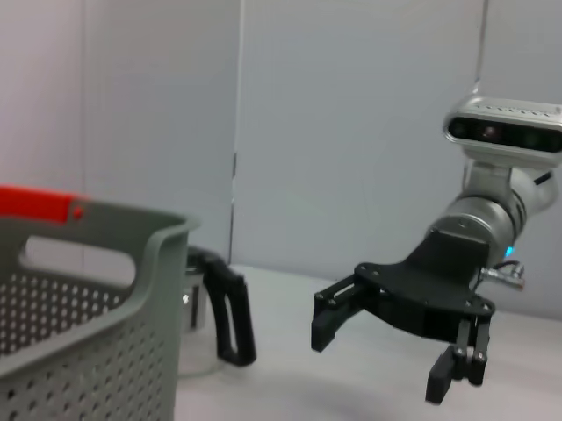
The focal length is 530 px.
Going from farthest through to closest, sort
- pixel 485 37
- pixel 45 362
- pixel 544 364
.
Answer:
pixel 485 37
pixel 544 364
pixel 45 362

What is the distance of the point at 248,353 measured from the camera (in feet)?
1.668

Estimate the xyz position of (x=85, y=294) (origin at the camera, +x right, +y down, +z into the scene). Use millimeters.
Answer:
(-146, 62, 417)

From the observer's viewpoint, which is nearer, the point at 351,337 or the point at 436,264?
the point at 436,264

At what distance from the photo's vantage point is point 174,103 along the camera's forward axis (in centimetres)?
75.3

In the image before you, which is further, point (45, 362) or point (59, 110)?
point (59, 110)

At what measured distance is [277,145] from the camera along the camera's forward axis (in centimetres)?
90.2

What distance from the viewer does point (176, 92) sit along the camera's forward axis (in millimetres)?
754

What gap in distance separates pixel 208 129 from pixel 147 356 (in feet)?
1.879

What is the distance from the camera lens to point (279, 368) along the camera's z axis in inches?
22.14

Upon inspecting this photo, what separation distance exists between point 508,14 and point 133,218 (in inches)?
25.25

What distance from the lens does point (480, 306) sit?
381 millimetres

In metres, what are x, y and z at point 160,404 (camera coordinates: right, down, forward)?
(-0.071, 0.118, 0.333)

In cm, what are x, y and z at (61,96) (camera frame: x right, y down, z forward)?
(-22.5, -12.4, 56.9)

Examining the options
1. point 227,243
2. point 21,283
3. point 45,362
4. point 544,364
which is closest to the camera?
point 45,362

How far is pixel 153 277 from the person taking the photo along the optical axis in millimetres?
292

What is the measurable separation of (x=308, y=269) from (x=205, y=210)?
0.205 m

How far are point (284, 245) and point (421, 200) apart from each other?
0.241 meters

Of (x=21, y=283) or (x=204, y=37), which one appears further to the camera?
(x=204, y=37)

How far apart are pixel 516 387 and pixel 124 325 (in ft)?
1.461

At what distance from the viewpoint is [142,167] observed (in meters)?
0.706

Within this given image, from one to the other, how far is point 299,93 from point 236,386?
51.6 centimetres

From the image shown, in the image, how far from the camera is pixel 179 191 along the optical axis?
79.1 centimetres
